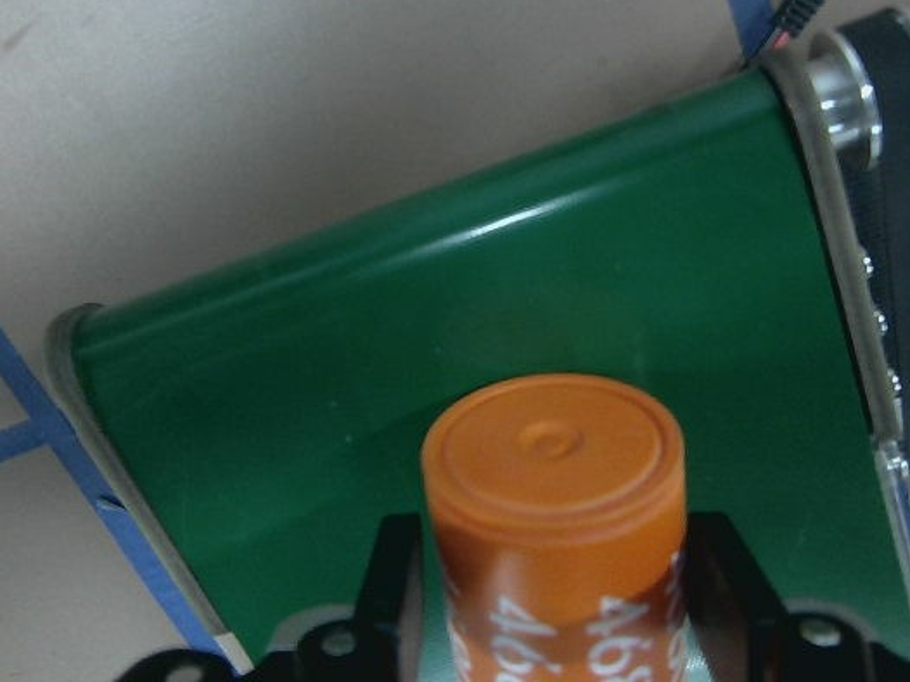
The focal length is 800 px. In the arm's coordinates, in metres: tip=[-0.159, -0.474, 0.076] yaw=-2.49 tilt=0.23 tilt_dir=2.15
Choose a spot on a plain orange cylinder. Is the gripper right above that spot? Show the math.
Plain orange cylinder: pixel (551, 473)
Where the gripper would land: (551, 557)
Offset right in the picture: about 0.000 m
Offset up in the picture: about 0.029 m
Picture right, in the arm's axes = (cos(yaw), sin(yaw)) = (cos(-2.49), sin(-2.49)) = (-0.795, -0.606)
Picture up, in the arm's axes = (-sin(yaw), cos(yaw)) = (0.606, -0.795)
Move = offset right * picture right + offset up * picture up = 0.000 * (-0.795, -0.606) + 0.029 * (0.606, -0.795) = (0.018, -0.023) m
Target = tip + move = (-0.159, -0.474) + (0.018, -0.023) = (-0.141, -0.497) m
Distance to move = sqrt(0.018^2 + (-0.023)^2) = 0.029 m
Lined up (within 0.02 m)? 0.029 >= 0.02, so no
